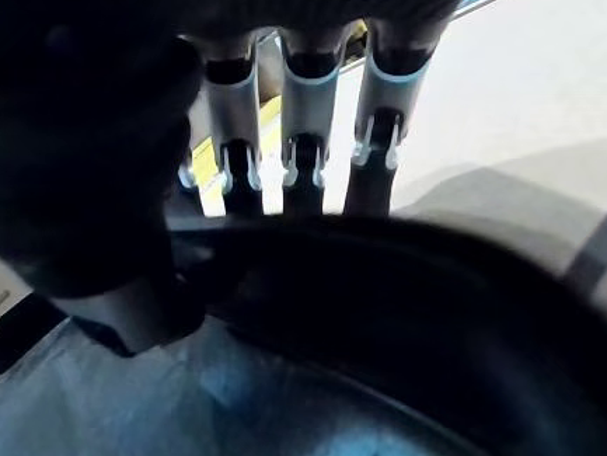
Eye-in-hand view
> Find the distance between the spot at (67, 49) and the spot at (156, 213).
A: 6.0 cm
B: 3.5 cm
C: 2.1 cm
B
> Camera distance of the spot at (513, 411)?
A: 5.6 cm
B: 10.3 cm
B
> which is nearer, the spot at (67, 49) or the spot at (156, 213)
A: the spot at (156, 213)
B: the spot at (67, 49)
B
